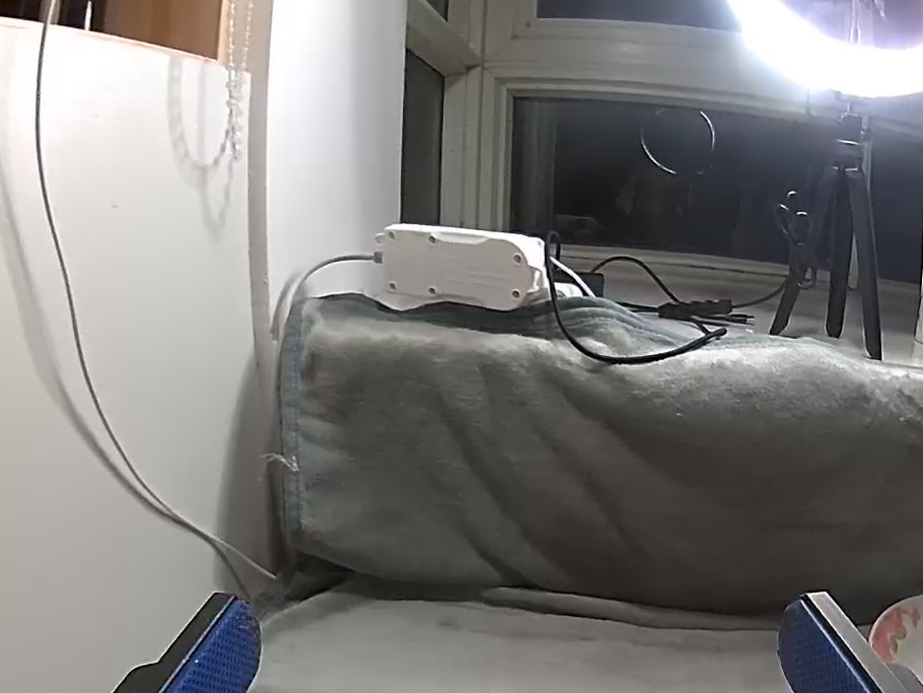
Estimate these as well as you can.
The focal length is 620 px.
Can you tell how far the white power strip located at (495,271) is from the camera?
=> 41.7 centimeters
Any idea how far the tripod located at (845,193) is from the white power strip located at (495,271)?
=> 30.5 centimeters
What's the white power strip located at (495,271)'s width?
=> 5.2 centimeters
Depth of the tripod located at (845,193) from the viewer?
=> 45.0 centimeters
